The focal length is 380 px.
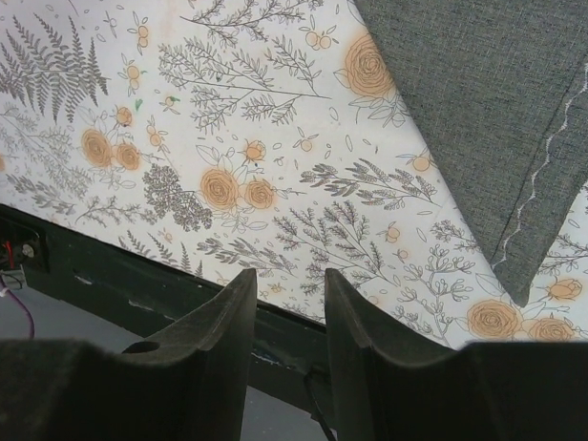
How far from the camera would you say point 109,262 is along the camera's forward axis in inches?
17.79

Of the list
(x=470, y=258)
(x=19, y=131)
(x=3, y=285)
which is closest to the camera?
(x=470, y=258)

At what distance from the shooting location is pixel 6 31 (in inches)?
14.61

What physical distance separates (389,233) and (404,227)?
0.041ft

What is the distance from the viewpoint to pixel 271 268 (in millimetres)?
363

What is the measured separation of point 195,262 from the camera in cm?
39.8

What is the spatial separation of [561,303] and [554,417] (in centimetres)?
30.7

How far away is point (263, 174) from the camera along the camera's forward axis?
32.6 cm

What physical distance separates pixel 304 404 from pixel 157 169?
302mm

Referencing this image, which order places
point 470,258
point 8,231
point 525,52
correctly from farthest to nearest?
point 8,231, point 470,258, point 525,52

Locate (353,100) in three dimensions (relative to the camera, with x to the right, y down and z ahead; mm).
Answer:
(44, -88, 276)

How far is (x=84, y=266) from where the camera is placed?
0.474 m

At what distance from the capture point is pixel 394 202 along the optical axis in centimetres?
29.4

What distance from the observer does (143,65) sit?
1.079 feet

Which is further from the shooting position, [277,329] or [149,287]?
[149,287]

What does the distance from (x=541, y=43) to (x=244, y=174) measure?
0.230 m

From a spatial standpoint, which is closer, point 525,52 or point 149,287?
point 525,52

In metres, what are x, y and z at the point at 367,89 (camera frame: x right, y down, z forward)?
(0.053, -0.094, 0.269)

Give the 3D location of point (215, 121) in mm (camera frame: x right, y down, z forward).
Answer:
(-68, -85, 324)

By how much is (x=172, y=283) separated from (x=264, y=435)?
0.234m

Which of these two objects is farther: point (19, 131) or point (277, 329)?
point (19, 131)

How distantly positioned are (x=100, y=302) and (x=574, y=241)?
0.515m

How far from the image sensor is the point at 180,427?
59 mm
